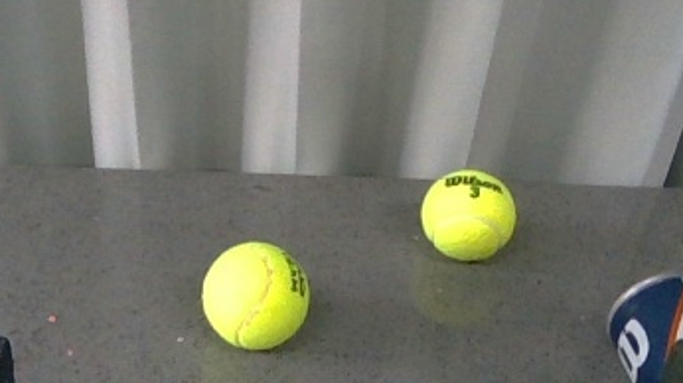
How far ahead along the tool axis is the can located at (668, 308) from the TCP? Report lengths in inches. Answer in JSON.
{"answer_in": 10.7}
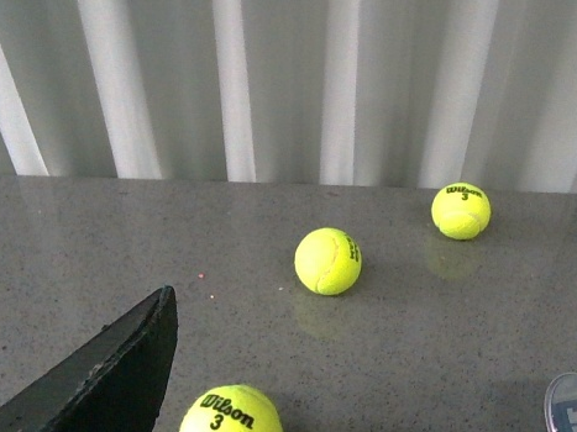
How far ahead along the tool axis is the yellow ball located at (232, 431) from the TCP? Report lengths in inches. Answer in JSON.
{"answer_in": 4.6}
